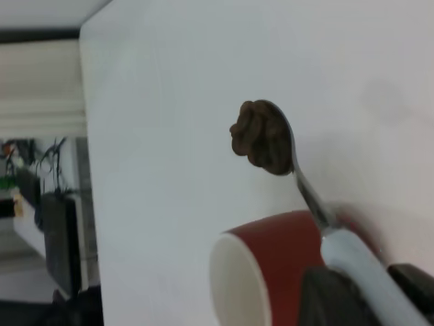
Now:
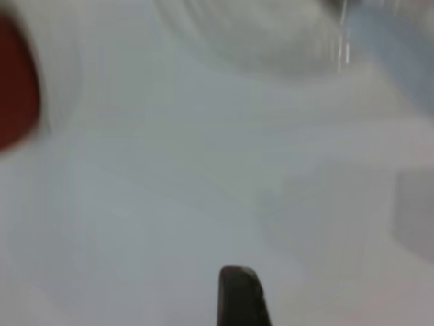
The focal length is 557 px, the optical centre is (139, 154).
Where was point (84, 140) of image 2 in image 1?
out of view
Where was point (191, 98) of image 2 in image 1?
out of view
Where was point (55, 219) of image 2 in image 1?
out of view
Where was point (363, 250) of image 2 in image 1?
out of view
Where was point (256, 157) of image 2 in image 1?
out of view
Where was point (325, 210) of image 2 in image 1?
out of view
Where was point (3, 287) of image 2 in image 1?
out of view
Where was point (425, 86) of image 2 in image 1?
out of view
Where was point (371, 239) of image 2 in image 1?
out of view
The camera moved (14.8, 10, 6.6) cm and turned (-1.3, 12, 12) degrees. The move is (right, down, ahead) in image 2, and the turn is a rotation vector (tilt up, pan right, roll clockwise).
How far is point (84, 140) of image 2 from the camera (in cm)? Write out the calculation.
Same point in image 1: out of view, so can't triangulate
Depth ~ 29.3 cm
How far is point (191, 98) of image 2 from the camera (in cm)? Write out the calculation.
Same point in image 1: out of view, so can't triangulate
Depth ~ 21.2 cm
